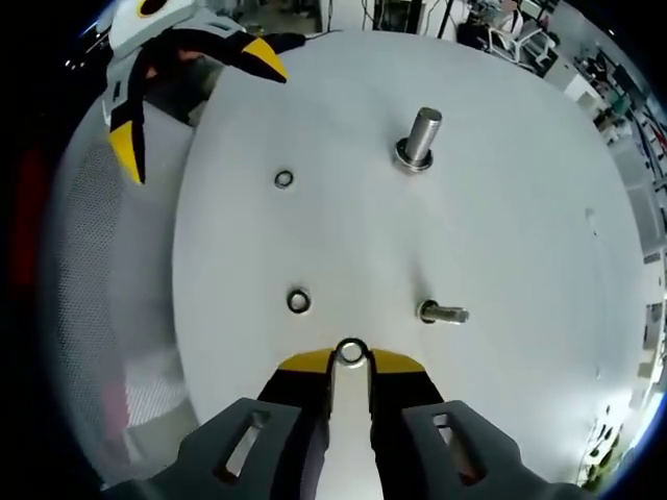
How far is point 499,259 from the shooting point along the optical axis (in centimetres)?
17.1

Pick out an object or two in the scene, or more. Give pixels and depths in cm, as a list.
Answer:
- held washer (351, 353): 11.8 cm

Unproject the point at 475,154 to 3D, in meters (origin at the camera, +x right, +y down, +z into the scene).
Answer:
(0.151, -0.111, 0.197)

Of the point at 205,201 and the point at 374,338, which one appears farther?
the point at 205,201

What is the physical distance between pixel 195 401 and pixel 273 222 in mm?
199

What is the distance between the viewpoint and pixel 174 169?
20.1 cm

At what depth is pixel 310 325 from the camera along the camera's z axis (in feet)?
0.537

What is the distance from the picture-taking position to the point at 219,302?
6.66 inches

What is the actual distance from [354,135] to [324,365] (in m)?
0.204

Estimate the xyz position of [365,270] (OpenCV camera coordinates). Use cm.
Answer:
(1.9, 1.3, 17.2)

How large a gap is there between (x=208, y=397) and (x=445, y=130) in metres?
0.374

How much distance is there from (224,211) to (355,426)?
0.226 metres

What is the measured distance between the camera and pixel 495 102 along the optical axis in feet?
0.733

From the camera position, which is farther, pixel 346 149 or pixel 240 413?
pixel 346 149

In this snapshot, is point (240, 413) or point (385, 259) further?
point (385, 259)

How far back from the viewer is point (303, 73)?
234 mm

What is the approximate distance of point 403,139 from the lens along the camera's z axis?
0.585 ft

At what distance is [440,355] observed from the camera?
15.4 cm
